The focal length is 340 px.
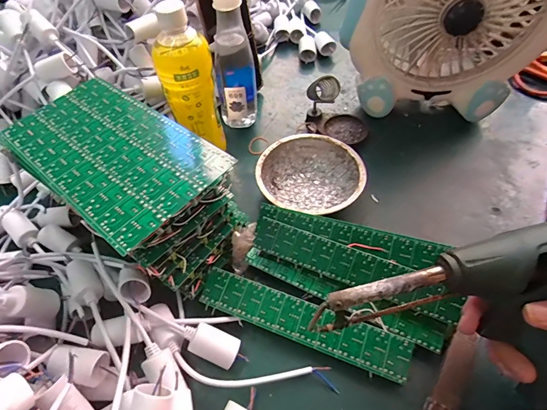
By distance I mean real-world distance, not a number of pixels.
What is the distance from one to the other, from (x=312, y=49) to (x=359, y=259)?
1.388ft

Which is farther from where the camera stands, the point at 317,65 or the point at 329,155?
the point at 317,65

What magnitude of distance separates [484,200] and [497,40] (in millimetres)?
197

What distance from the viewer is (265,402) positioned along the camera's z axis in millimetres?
312

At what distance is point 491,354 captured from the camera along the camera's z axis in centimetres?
29.1

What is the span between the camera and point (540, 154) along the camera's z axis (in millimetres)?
477

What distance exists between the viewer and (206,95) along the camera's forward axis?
1.331ft

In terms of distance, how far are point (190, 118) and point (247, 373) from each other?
29.4 cm

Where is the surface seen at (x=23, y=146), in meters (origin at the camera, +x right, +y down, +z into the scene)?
(-0.222, -0.052, 0.284)

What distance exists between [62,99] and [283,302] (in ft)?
0.990

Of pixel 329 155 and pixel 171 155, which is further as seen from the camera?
pixel 329 155

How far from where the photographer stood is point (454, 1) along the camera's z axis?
405 millimetres

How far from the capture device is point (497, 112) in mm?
524

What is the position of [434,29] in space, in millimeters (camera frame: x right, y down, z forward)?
(192, -211, 433)

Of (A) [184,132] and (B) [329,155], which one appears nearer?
(A) [184,132]

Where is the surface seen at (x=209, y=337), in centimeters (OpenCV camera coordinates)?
(-6.1, 12.5, 31.8)

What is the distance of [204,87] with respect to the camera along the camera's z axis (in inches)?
15.44

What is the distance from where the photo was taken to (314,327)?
0.261 m

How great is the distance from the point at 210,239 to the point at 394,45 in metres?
0.388

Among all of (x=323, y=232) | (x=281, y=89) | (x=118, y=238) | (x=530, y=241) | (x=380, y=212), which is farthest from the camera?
(x=281, y=89)

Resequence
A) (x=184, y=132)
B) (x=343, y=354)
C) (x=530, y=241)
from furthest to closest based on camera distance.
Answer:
1. (x=343, y=354)
2. (x=184, y=132)
3. (x=530, y=241)

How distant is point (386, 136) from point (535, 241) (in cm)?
27.7

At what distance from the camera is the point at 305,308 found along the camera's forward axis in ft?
1.132
